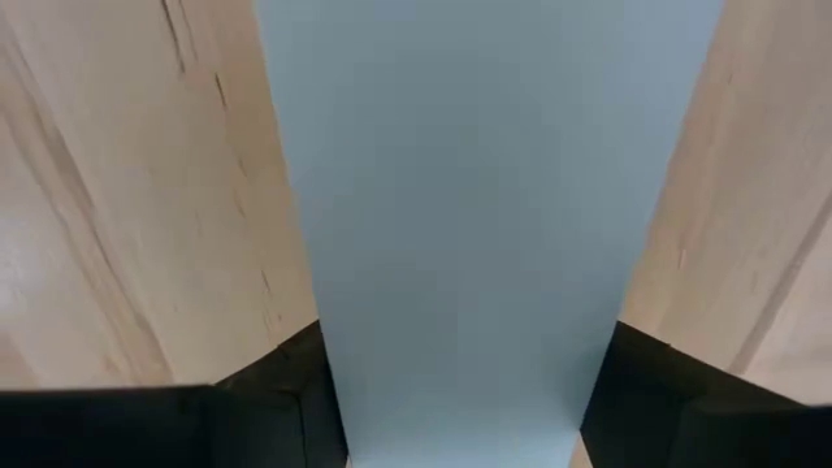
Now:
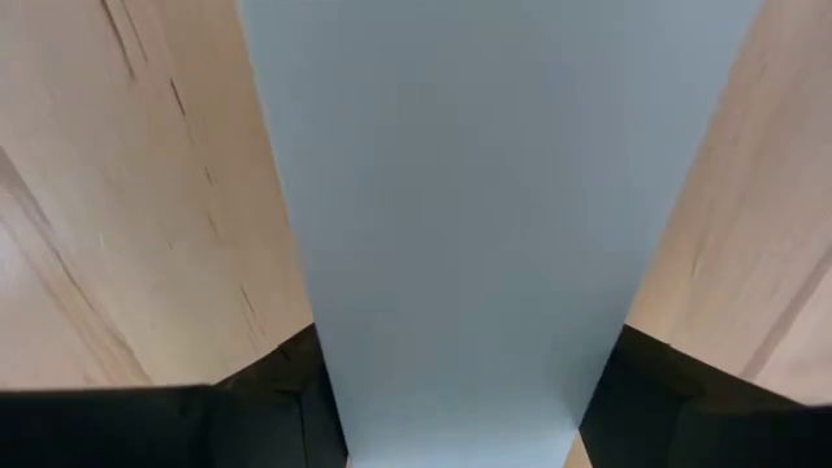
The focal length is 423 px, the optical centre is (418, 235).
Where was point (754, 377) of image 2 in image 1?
[743, 373]
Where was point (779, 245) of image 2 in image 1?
[756, 240]
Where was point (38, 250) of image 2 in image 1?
[79, 231]
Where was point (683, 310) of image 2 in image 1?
[671, 303]
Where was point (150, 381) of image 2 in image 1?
[166, 367]
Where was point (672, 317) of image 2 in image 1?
[662, 310]
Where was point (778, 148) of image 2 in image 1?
[749, 149]
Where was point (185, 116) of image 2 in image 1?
[225, 108]
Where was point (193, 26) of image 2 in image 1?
[239, 30]
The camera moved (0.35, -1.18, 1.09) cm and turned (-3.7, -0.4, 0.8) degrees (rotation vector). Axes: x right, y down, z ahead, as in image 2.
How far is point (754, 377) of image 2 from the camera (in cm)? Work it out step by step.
Same point in image 1: (743, 373)
Lens distortion: small
Without the rotation = (743, 373) rotated by (3.7, 0.4, -0.8) degrees = (743, 340)
Parallax in y = 340 - 377 = -37 px
Pixels from centre = 340 - 235 = 105 px
Depth = (focal length * move down - pixels from centre * move ahead) / parallax = (423 * (-1.18) - 105 * 1.09) / (-37) = (-499.14 - 114.45) / (-37) = -613.59 / (-37) = 16.6 cm
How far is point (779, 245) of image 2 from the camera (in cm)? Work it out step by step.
Same point in image 1: (756, 240)
Lens distortion: small
Without the rotation = (756, 240) rotated by (3.7, 0.4, -0.8) degrees = (761, 208)
Parallax in y = 208 - 245 = -37 px
Pixels from centre = 208 - 235 = -27 px
Depth = (focal length * move down - pixels from centre * move ahead) / parallax = (423 * (-1.18) - (-27) * 1.09) / (-37) = (-499.14 - (-29.43)) / (-37) = -469.71 / (-37) = 12.7 cm
